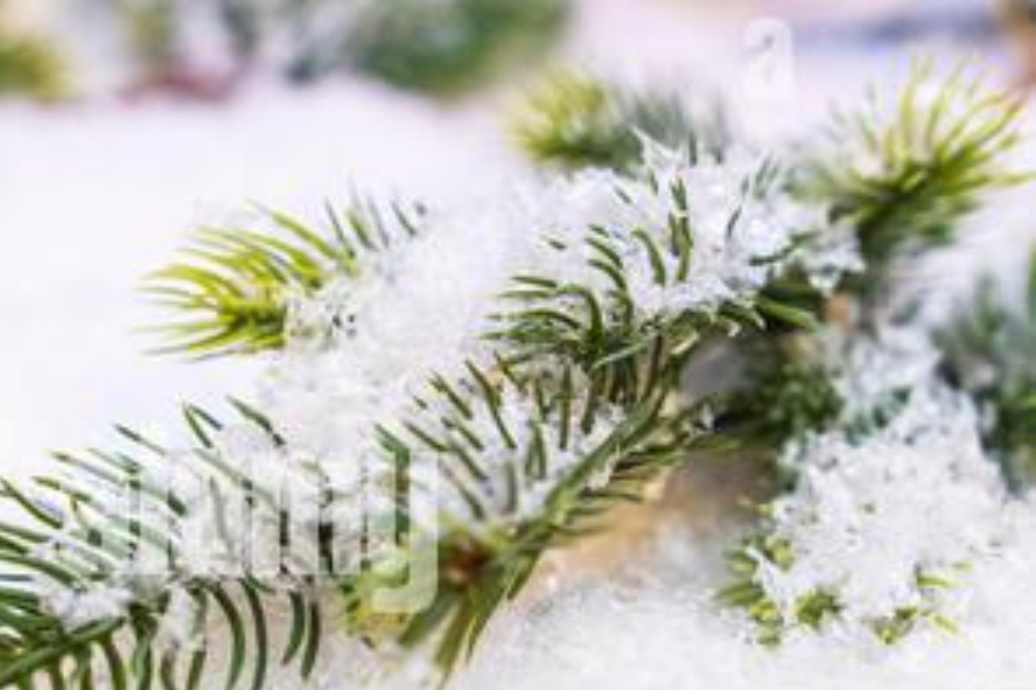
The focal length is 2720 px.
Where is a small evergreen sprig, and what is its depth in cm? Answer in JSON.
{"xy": [267, 274], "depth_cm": 42.2}
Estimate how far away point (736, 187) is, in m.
0.419
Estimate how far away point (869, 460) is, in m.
0.431
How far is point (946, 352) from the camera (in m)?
0.467
